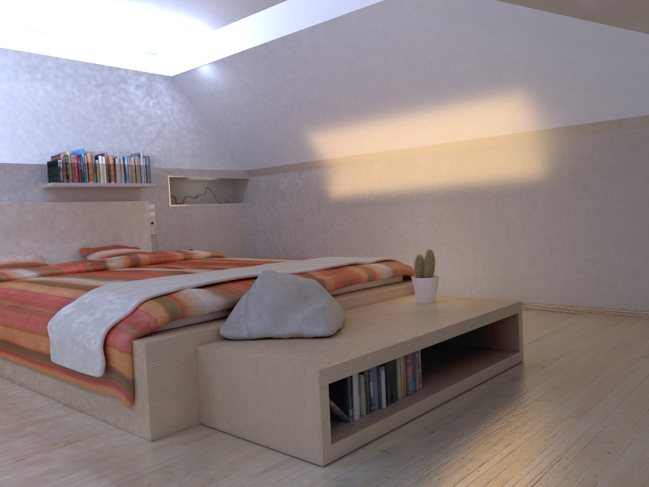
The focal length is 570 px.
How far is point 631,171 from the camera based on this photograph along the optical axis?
3.75 meters

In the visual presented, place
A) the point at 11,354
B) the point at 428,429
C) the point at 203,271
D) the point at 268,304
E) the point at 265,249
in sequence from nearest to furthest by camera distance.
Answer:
the point at 428,429
the point at 268,304
the point at 11,354
the point at 203,271
the point at 265,249

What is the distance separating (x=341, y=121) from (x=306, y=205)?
3.58 ft

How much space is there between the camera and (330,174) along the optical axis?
18.1 feet

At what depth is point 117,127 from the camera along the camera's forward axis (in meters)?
5.19

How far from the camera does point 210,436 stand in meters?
2.08

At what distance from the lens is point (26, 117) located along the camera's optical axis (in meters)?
4.61

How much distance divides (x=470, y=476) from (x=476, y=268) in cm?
302

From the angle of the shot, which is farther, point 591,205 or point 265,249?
point 265,249

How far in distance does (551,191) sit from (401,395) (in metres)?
2.50

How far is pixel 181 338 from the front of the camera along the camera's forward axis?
2152mm

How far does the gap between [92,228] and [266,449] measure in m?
3.56

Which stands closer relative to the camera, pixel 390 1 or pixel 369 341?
pixel 369 341

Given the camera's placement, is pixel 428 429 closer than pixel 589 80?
Yes

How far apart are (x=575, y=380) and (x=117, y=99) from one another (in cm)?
443

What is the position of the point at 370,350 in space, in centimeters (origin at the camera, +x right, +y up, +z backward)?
(16, -37, -198)

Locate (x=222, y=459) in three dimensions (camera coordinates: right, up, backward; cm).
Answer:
(-34, -71, -188)

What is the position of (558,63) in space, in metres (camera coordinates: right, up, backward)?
(1.48, 1.14, -3.62)

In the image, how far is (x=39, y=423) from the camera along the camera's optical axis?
2.31 meters

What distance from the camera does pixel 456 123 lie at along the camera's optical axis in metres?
4.37

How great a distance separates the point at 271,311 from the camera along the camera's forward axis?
89.8 inches

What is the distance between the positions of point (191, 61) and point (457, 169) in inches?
103

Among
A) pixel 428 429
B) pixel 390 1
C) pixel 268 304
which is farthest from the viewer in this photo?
pixel 390 1
